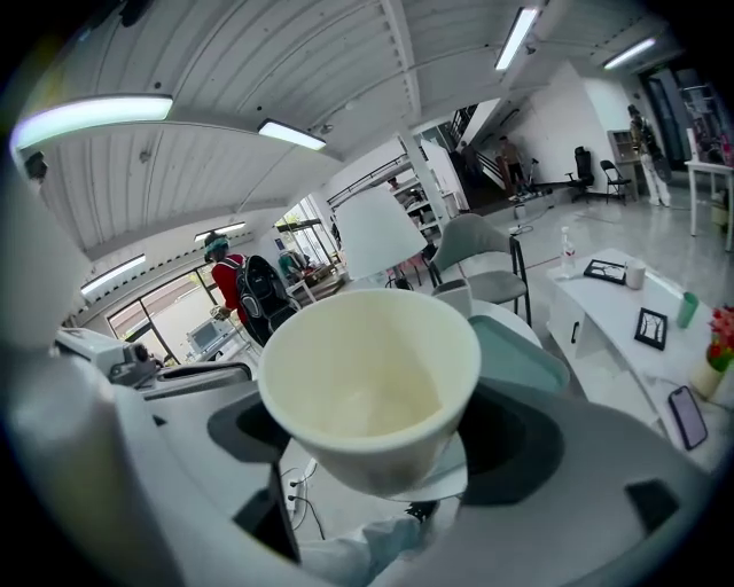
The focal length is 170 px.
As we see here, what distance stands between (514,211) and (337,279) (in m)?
4.23

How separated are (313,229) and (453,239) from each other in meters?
4.33

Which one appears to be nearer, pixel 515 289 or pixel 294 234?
pixel 515 289

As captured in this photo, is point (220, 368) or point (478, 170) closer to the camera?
point (220, 368)

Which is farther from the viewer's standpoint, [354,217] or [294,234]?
[294,234]

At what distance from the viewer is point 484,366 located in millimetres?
255

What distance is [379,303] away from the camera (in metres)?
0.11

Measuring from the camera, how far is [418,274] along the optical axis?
231.7cm

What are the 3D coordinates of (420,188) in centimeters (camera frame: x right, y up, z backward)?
(94.8, 203.6, -305.5)

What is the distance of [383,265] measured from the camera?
34.9 cm

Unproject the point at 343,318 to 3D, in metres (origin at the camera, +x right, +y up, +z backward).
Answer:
(-0.018, -0.017, -0.109)

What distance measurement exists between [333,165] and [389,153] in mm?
1458

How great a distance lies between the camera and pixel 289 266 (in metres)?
4.84

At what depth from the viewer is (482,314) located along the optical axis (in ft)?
1.15

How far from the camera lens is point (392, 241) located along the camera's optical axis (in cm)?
34.4

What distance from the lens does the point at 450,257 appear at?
102.4 cm

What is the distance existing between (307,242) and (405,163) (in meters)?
3.23

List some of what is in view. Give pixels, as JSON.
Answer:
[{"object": "cup", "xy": [367, 380]}]
